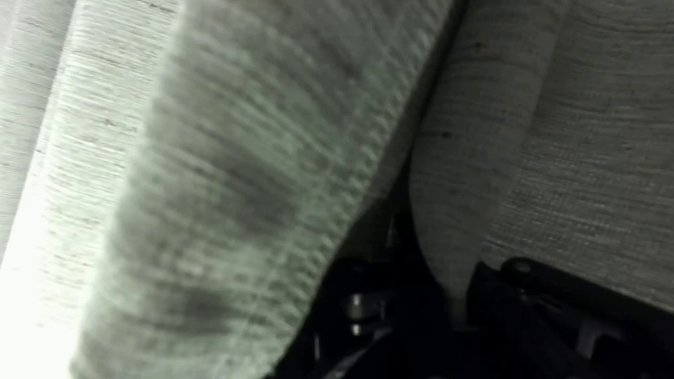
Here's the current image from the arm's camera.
<question>Estimate the distance from the camera to the spot at pixel [544, 273].</question>
<answer>116 millimeters</answer>
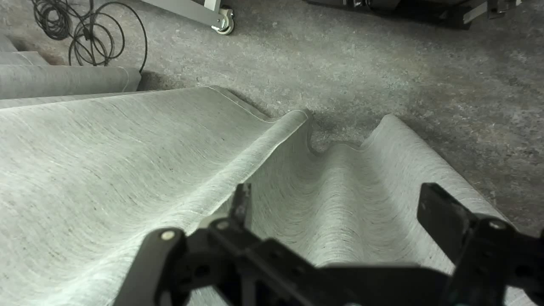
<question>Estimate the distance from the camera to the spot at pixel [231, 244].</question>
<answer>104 millimeters</answer>
